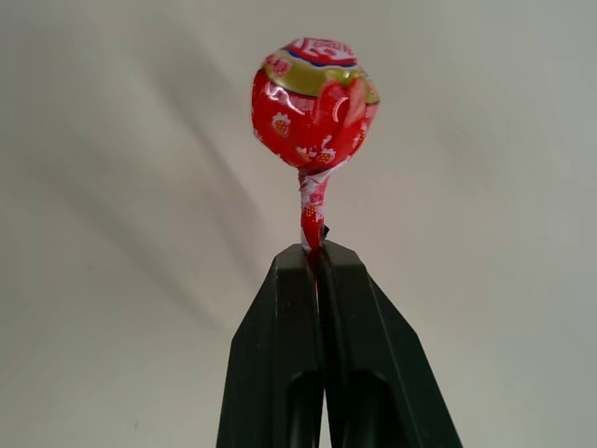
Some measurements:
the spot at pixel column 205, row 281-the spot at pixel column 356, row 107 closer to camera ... The spot at pixel column 356, row 107
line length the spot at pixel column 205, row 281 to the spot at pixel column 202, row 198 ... 3.0 centimetres
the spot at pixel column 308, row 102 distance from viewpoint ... 7.6 centimetres
